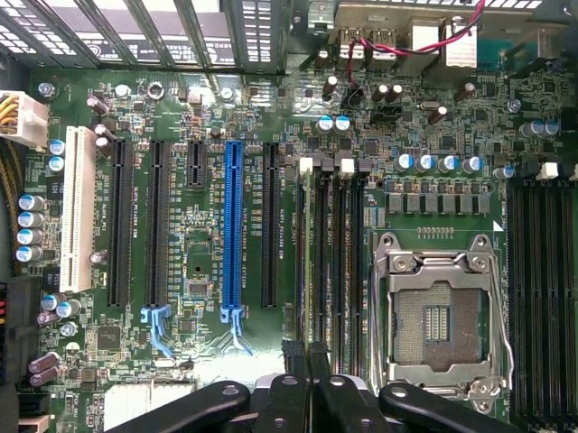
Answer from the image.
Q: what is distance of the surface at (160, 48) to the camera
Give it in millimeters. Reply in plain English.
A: Depth: 181 millimeters.
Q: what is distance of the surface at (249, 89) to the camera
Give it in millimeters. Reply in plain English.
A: Depth: 205 millimeters.
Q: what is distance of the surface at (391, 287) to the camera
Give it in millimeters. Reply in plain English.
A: Depth: 196 millimeters.
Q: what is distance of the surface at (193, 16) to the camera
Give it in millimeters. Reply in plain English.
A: Depth: 154 millimeters.
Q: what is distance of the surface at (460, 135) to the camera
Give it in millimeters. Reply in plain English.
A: Depth: 210 millimeters.
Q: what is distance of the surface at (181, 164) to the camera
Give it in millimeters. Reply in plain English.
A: Depth: 200 millimeters.
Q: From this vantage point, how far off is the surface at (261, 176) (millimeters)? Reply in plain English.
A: Roughly 202 millimeters from the viewpoint.
